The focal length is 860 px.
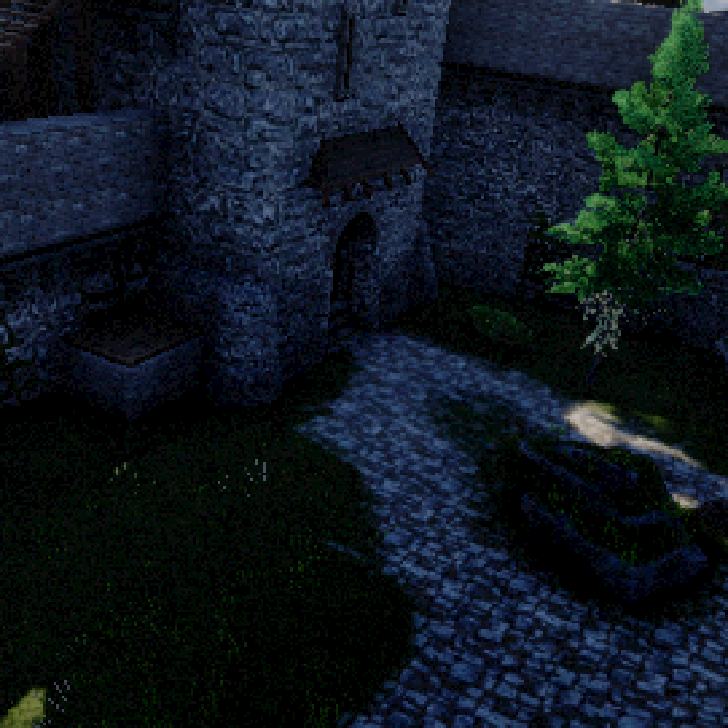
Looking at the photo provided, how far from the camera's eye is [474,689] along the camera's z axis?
13989 millimetres

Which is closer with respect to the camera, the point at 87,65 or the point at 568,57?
the point at 87,65

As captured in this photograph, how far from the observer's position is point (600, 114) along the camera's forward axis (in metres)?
31.1

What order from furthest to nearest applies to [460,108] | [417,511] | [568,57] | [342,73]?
[460,108], [568,57], [342,73], [417,511]

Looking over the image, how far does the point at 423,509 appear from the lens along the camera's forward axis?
19.0 metres

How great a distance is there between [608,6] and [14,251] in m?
20.9

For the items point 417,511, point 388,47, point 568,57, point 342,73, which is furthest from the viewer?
point 568,57

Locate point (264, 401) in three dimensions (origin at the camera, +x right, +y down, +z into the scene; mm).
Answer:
(-2675, 1101, 22965)

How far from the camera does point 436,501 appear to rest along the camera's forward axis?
63.7ft

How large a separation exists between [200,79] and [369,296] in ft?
31.3

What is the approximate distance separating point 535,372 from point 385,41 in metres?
10.5

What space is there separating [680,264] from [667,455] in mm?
10981

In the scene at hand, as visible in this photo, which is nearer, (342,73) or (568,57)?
(342,73)

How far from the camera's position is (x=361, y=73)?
24369mm

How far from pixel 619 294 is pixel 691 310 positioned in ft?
32.0

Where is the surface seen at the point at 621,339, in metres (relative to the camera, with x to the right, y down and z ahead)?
(9.07, -0.70, 30.75)

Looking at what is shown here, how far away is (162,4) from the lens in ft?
68.8

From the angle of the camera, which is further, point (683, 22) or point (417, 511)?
point (683, 22)

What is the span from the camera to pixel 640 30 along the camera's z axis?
1153 inches

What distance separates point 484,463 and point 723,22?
1666 cm

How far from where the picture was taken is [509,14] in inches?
1227

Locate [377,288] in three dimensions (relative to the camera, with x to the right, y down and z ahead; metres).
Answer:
(0.42, -2.35, 28.80)

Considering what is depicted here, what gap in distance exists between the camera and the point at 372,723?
515 inches
